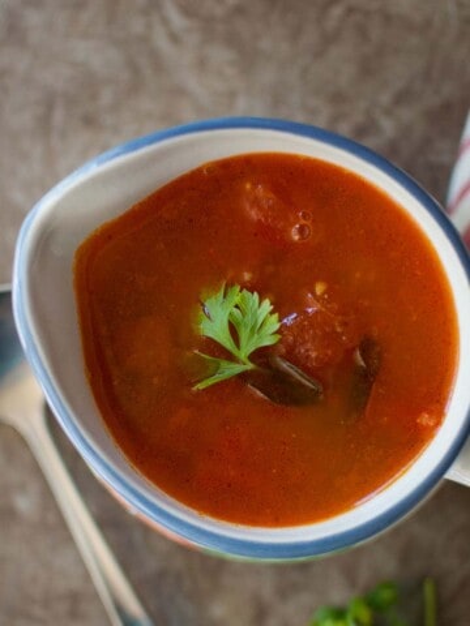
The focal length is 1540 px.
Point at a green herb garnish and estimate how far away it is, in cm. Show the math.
Pixel: (235, 330)
Opposite edges: (208, 386), (250, 291)
Apparent size = sqrt((250 - 208)**2 + (386 - 291)**2) = 104 px
Actual size ~ 2.4 cm
Depth = focal length * actual size / apparent size = 1540 * 2.4 / 104 = 35.5 cm
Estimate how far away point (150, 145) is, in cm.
34.4
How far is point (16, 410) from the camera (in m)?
0.42
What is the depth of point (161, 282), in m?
0.36
